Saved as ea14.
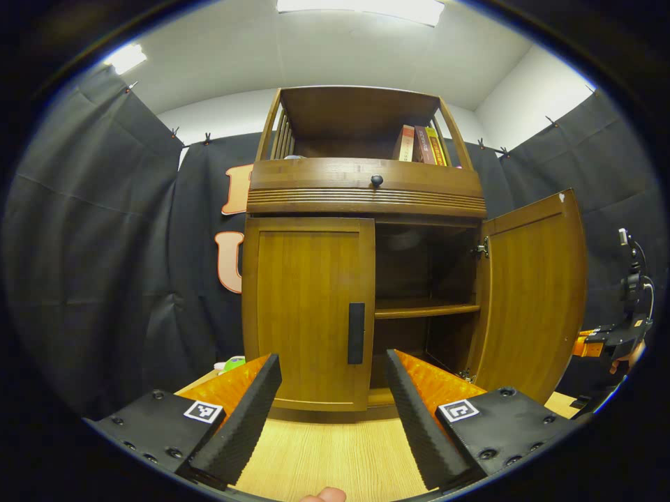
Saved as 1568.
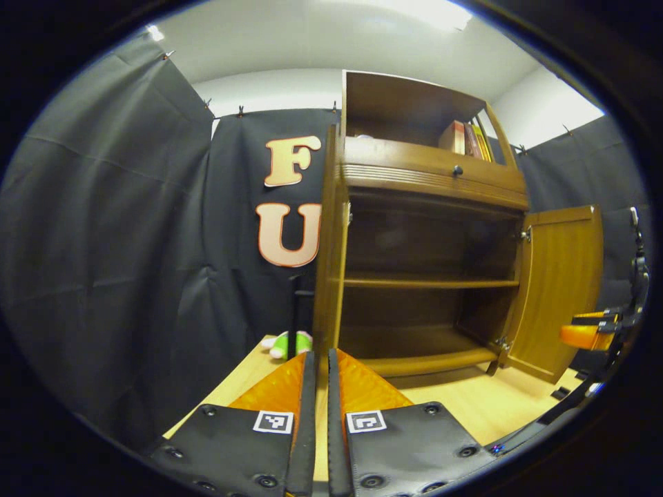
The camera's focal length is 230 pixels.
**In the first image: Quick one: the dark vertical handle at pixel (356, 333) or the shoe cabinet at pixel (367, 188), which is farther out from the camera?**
the shoe cabinet

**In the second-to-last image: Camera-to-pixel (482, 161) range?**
94.7 centimetres

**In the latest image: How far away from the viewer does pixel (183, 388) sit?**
61.8 centimetres

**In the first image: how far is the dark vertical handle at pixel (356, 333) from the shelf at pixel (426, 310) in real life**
17.2 centimetres

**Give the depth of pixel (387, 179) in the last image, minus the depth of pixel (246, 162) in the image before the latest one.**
-58.0 centimetres

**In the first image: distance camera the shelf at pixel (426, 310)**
46.1 centimetres

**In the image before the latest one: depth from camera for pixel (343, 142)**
94.5 centimetres

